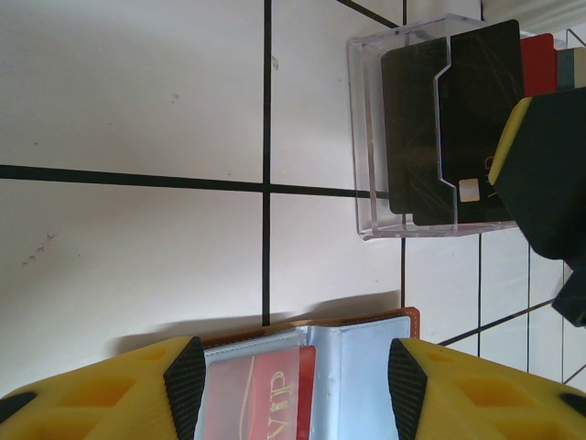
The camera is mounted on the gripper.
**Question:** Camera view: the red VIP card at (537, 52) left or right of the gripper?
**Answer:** right

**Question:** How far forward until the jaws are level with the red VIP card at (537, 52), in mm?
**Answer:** 153

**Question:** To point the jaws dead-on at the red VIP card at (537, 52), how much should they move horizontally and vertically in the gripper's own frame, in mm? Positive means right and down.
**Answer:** 135, -68

